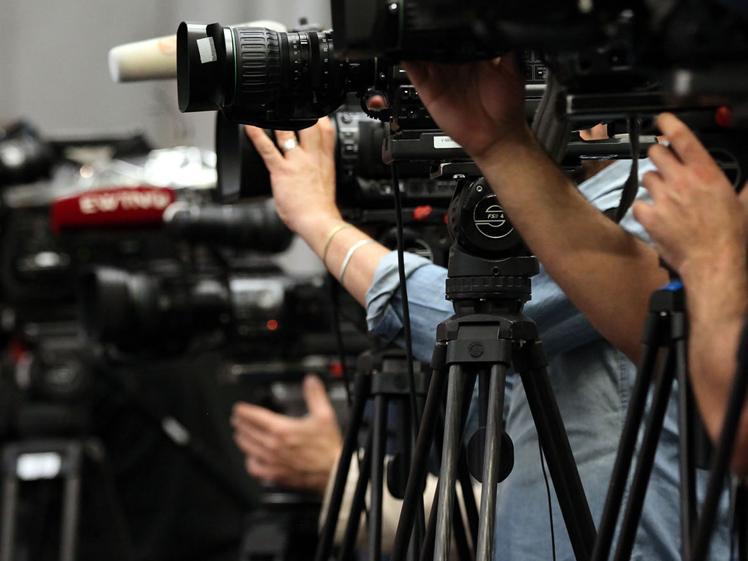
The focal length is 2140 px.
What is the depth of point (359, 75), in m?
2.389
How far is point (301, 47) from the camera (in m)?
2.370
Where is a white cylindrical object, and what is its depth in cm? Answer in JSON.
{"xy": [157, 56], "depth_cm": 282.7}
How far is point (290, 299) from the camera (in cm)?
361.5
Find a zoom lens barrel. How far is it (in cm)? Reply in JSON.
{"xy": [263, 73], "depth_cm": 235.5}
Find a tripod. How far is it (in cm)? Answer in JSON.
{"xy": [386, 398], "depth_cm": 263.0}
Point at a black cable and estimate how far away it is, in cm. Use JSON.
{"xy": [404, 305], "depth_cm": 236.6}
